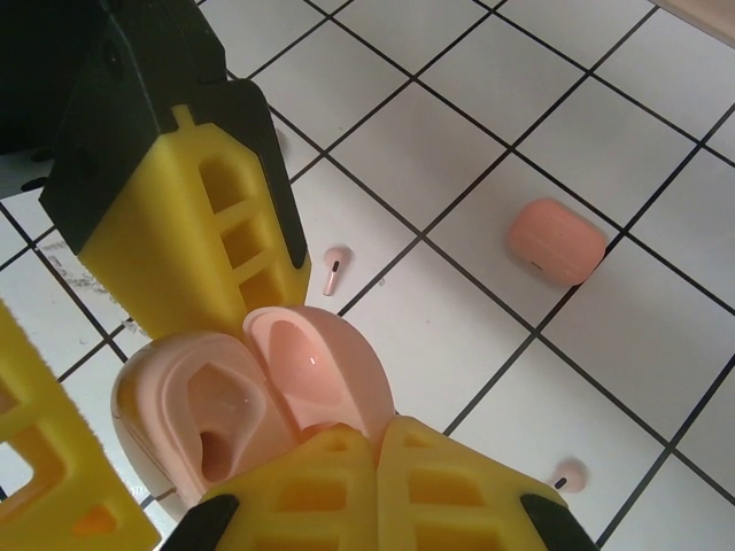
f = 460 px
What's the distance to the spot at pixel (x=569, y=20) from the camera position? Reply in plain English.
The distance from the camera to the spot at pixel (x=569, y=20) is 382 mm.

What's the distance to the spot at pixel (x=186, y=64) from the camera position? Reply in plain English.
The distance from the camera to the spot at pixel (x=186, y=64) is 77 mm.

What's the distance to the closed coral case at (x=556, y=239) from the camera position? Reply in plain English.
The distance from the camera to the closed coral case at (x=556, y=239) is 293 mm.

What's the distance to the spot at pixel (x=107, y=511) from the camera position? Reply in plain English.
The distance from the camera to the spot at pixel (x=107, y=511) is 66 mm.

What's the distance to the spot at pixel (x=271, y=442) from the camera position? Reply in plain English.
The distance from the camera to the spot at pixel (x=271, y=442) is 85 mm.

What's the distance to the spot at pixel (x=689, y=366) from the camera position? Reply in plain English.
The distance from the camera to the spot at pixel (x=689, y=366) is 282 mm.

